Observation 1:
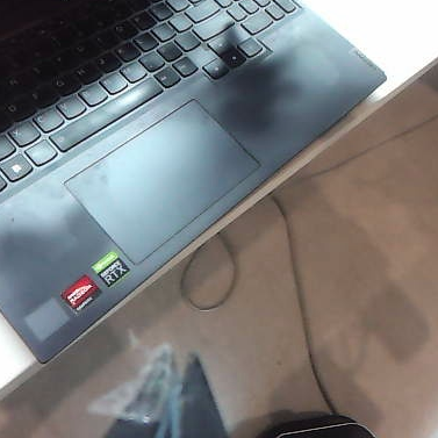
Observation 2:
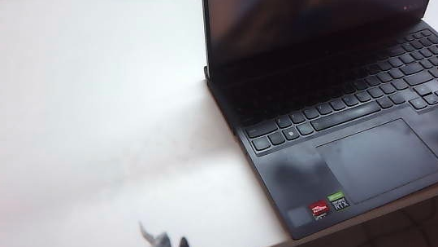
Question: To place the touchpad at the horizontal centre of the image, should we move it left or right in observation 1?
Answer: right

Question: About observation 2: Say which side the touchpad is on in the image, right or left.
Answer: right

